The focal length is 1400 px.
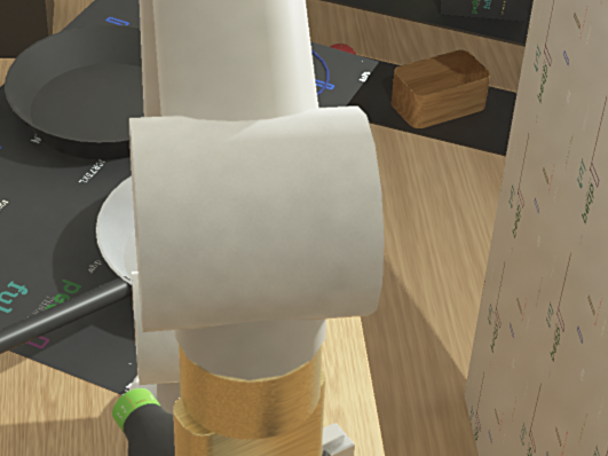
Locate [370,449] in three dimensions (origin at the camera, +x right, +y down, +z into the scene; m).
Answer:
(0.063, 0.210, 1.332)

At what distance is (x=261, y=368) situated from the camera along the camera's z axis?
684 millimetres

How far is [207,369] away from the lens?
27.23 inches

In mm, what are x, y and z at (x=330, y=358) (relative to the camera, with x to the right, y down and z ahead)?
(27, 131, 1419)

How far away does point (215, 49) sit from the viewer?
667 millimetres

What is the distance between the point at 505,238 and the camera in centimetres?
200.6

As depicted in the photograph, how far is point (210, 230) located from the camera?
62.2 cm

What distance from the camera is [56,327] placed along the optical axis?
136.5 centimetres

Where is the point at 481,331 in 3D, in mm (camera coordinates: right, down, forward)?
(276, 161, 2180)

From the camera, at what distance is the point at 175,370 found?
1223mm

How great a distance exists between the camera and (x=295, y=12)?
2.279 feet

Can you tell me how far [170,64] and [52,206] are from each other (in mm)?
918

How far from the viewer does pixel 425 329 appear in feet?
7.980
